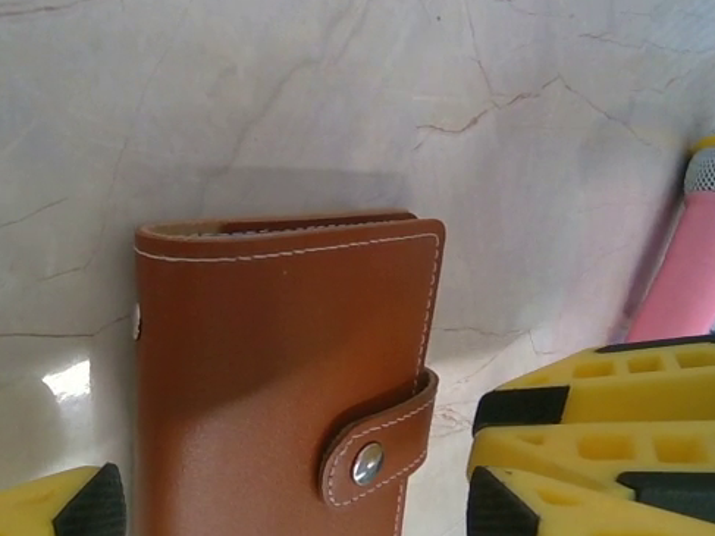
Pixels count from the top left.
> From the camera's view, which side of the gripper is the pink microphone located at (x=703, y=263) on, right or left?
(a) right
(b) left
a
> Should a centred tool travel away from or towards the right side of the frame to grab the pink microphone located at (x=703, y=263)?
(a) towards
(b) away from
a
